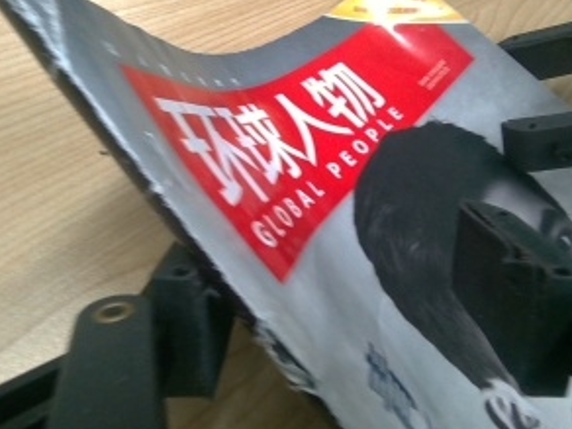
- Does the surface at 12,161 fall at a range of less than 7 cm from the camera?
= No
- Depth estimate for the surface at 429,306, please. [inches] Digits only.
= 5.4
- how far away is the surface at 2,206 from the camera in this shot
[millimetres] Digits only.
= 118
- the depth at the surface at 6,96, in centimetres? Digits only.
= 13.4
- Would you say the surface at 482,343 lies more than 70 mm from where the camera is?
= Yes
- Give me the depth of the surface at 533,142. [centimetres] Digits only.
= 15.9
